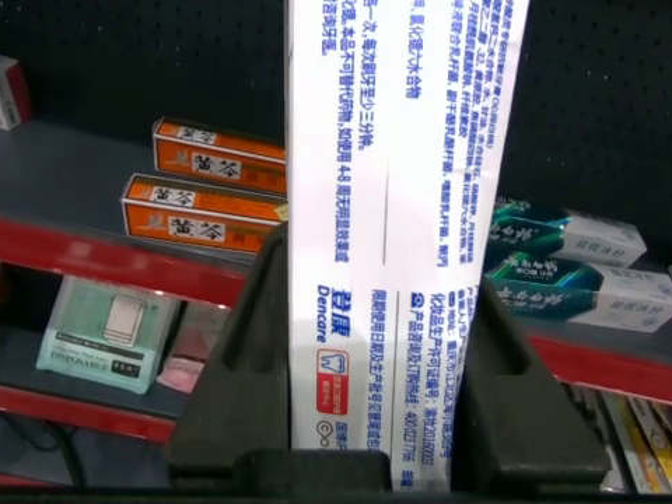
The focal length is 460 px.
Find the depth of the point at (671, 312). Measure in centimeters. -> Around 45.5 cm.
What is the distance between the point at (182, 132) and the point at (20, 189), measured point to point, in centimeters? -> Approximately 15.7 cm.
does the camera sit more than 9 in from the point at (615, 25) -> yes
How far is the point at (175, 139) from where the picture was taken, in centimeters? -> The point at (175, 139) sits about 44.2 cm away.
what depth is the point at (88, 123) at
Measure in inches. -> Close to 19.6 in.
